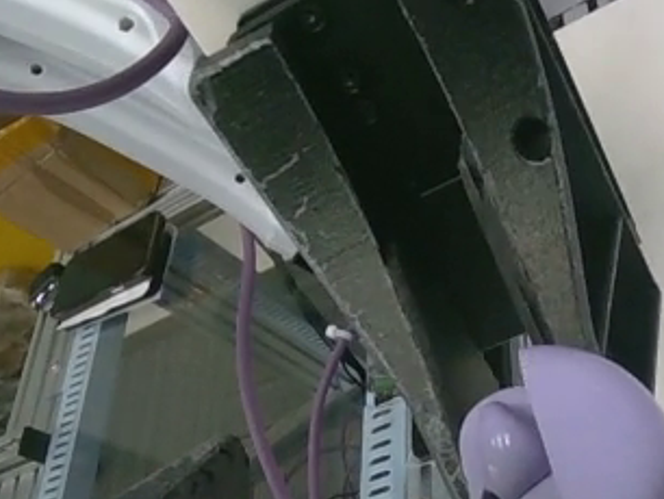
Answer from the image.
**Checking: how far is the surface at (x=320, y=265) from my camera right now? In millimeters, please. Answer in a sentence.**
The surface at (x=320, y=265) appears at a camera distance of 179 mm.

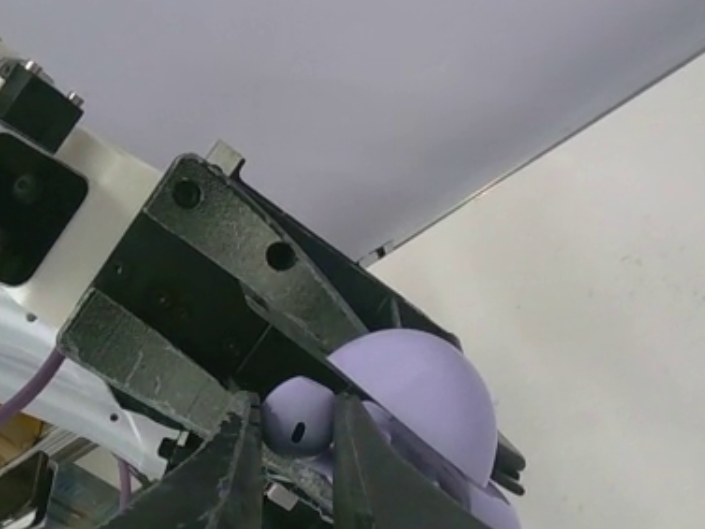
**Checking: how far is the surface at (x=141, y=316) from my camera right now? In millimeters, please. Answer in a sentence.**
The surface at (x=141, y=316) appears at a camera distance of 214 mm.

